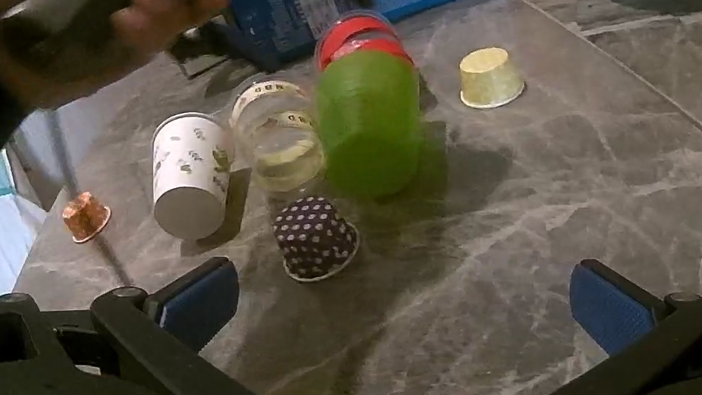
Question: which way does the yellow paper cup @ <491, 78> need to move to get to the white printed paper cup @ <189, 173>? left or right?
Answer: Left.

Question: To get the yellow paper cup @ <491, 78> onto the white printed paper cup @ <189, 173>, is the required image direction down or up?
Answer: Down.

Question: Would the gripper, opening to 3in, be too small for the dark dotted cup @ <315, 238>? Reply YES or NO.
Answer: NO.

Question: Which direction, right or left, gets the dark dotted cup @ <315, 238> over to the white printed paper cup @ <189, 173>?
Answer: Left.

